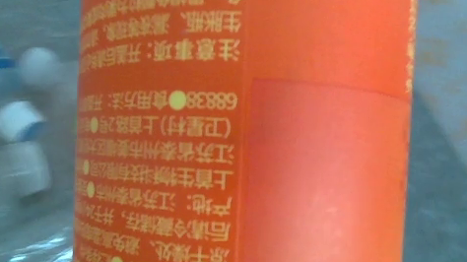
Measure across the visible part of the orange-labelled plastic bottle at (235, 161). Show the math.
True span ≈ 5.1 cm
Edge pixels: (77, 157), (406, 167)
Span in pixels = √((406 − 77)² + (167 − 157)²) = 329 px
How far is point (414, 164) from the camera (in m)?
0.543
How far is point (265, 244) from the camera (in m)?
0.046
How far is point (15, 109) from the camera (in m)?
0.293
